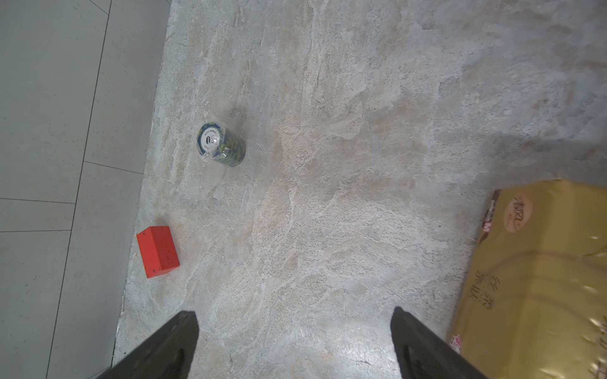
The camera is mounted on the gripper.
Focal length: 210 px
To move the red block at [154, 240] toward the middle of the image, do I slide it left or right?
right
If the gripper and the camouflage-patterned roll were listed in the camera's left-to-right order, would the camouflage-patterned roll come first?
yes
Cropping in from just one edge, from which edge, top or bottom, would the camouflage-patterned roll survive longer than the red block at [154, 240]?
bottom
